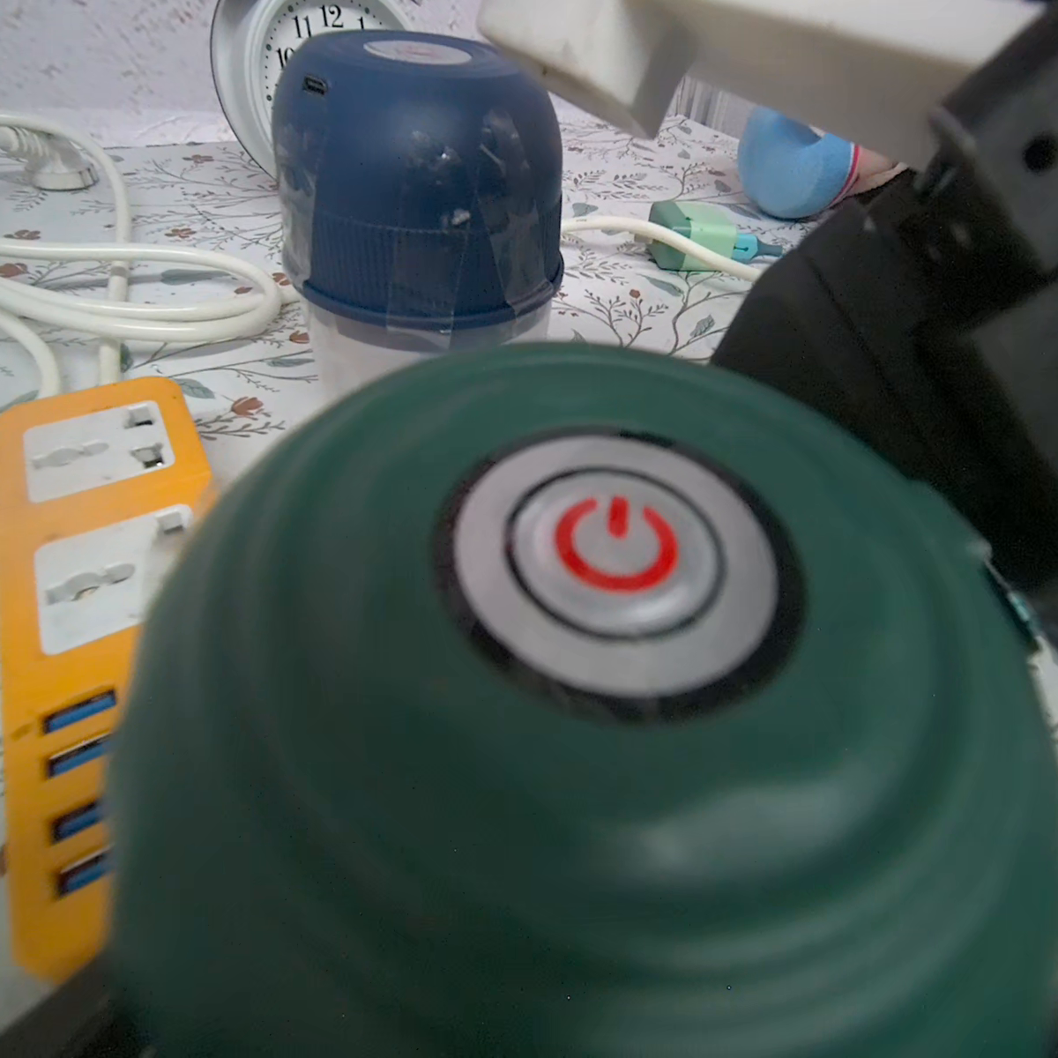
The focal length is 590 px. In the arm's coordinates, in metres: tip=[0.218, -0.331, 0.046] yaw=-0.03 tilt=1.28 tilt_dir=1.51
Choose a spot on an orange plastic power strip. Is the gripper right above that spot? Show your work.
Orange plastic power strip: at (102, 472)
Spot straight below the gripper: (556, 934)
Error right in the picture ≈ -0.127 m
Error up in the picture ≈ 0.091 m
Picture right, in the arm's axes = (cos(yaw), sin(yaw)) = (cos(-0.03), sin(-0.03)) = (1.000, -0.030)
Picture up, in the arm's axes = (-sin(yaw), cos(yaw)) = (0.030, 1.000)
Move = error right * picture right + error up * picture up = -0.127 * (1.000, -0.030) + 0.091 * (0.030, 1.000) = (-0.124, 0.095) m
New position = tip + move = (0.218, -0.331) + (-0.124, 0.095) = (0.094, -0.236) m
Length of the move = sqrt((-0.124)^2 + 0.095^2) = 0.156 m
Lined up (within 0.02 m)? 0.156 >= 0.02, so no
